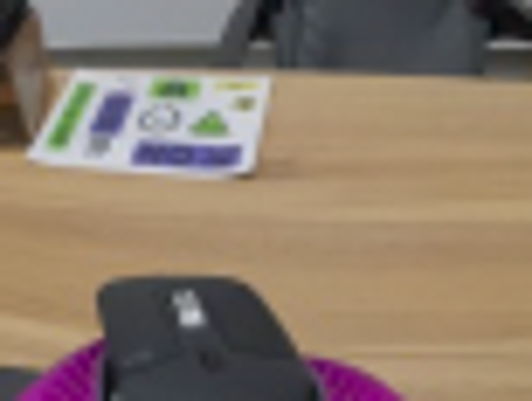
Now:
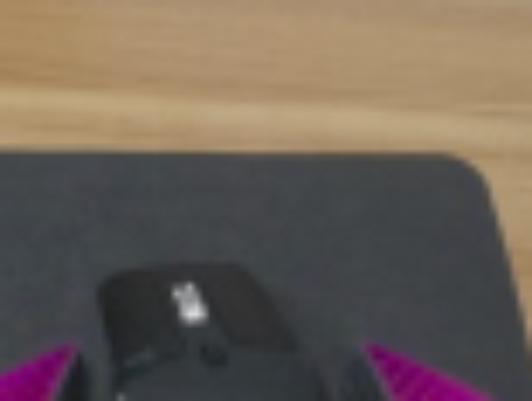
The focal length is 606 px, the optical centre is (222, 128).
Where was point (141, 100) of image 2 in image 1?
[71, 332]
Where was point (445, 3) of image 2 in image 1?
[332, 242]
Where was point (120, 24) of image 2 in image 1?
[66, 262]
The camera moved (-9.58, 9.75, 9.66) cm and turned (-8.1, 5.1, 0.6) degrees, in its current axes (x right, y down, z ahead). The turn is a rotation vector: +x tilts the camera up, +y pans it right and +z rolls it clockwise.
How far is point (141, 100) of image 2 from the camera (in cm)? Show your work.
Same point in image 1: (71, 332)
Lens distortion: too large to triangulate
Depth by eye ≈ 29.2 cm
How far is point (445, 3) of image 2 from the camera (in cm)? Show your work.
Same point in image 1: (332, 242)
Lens distortion: too large to triangulate
Depth by eye ≈ 35.1 cm
